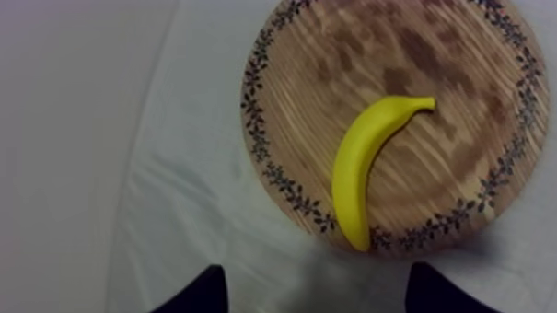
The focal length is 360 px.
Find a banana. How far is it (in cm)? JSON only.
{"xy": [388, 114], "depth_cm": 33.5}
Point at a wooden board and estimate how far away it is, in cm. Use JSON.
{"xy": [344, 52], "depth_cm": 37.7}
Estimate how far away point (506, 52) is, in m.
0.30
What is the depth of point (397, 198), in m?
0.36
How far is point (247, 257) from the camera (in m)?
0.44
